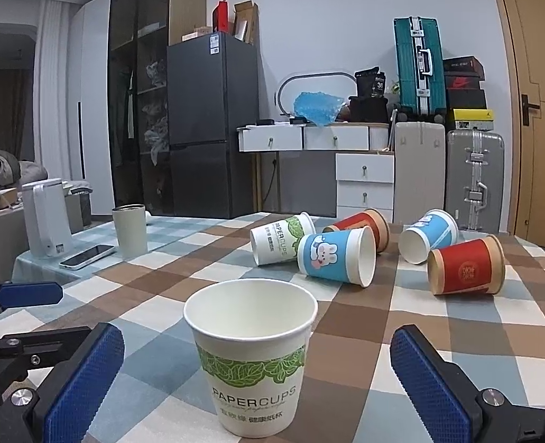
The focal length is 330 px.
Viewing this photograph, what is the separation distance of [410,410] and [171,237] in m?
0.863

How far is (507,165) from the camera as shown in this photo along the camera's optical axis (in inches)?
71.81

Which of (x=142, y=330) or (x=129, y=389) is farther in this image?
(x=142, y=330)

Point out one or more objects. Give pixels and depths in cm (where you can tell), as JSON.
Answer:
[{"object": "green leaf band", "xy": [251, 360]}, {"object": "white kettle", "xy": [48, 218], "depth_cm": 75.4}]

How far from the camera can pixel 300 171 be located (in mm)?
2382

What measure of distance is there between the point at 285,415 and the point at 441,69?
1955mm

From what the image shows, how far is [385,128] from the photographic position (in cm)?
178.2

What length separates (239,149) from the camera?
2134mm

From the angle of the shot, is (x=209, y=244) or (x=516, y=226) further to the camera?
(x=516, y=226)

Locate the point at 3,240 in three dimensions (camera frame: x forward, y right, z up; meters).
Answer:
(0.829, -0.920, -0.049)

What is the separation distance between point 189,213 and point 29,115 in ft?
11.010

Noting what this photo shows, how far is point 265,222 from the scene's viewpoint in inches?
29.04

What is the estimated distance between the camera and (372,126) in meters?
1.783

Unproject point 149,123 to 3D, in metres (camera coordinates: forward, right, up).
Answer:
(2.480, -1.013, 0.830)

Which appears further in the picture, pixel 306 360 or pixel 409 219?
pixel 409 219

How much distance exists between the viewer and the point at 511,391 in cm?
17.2

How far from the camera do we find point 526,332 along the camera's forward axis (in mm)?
243

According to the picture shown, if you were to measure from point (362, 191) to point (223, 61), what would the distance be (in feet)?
4.105
